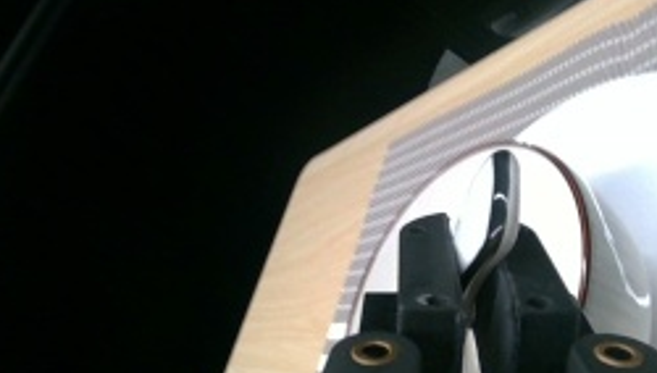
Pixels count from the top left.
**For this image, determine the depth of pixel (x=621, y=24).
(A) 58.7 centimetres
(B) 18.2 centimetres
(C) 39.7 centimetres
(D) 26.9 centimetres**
(D)

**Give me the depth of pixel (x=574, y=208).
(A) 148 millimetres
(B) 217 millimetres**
(A)

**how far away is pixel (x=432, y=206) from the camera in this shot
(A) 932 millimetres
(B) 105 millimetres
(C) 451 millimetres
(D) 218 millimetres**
(D)

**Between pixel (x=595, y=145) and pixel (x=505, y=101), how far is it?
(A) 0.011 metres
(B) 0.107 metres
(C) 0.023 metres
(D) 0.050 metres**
(B)

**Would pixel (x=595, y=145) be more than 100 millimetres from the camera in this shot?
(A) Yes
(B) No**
(A)

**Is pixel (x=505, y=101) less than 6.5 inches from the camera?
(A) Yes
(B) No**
(B)

